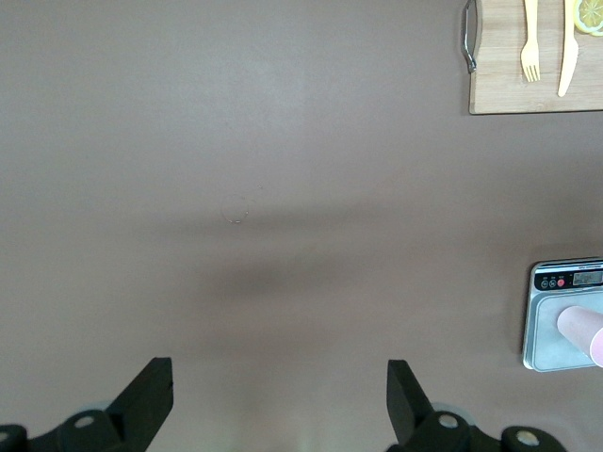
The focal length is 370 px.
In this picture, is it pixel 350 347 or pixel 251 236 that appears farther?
pixel 350 347

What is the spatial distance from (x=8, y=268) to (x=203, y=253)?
0.967 feet

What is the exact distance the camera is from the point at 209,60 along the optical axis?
50.9 cm

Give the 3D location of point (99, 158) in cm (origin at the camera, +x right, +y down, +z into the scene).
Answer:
(-29.8, -10.4, 52.6)

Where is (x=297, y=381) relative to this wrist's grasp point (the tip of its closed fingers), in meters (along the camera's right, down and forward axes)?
(-0.002, 0.203, 0.473)

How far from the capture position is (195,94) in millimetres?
518

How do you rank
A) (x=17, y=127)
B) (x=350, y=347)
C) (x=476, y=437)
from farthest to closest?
(x=350, y=347) > (x=17, y=127) > (x=476, y=437)

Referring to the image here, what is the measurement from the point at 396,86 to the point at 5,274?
2.150 ft

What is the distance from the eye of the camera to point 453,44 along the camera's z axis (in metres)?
0.532

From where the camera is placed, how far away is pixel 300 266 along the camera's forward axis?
59.0cm

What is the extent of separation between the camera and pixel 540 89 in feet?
1.805

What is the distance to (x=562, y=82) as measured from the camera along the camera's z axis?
1.804 feet

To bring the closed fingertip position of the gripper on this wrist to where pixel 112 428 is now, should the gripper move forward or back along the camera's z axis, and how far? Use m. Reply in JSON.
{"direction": "back", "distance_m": 0.062}

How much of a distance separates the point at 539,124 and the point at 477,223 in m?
0.180

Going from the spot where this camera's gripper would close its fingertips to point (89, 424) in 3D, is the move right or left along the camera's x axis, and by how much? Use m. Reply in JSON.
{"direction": "left", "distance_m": 0.050}

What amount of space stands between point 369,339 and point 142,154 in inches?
18.50

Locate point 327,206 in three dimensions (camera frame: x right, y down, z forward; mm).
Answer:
(36, -37, 571)

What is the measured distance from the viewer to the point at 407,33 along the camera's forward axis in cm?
52.3

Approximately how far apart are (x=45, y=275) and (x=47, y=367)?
160mm

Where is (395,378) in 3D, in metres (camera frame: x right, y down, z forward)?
(0.034, 0.055, 0.135)

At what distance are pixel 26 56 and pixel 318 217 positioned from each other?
459 mm

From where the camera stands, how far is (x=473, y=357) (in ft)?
2.154

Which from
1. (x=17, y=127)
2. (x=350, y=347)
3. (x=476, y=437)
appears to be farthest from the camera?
(x=350, y=347)

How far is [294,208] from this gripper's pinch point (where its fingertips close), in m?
0.414

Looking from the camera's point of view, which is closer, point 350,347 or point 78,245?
point 78,245

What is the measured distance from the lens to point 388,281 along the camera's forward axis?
1.996 feet
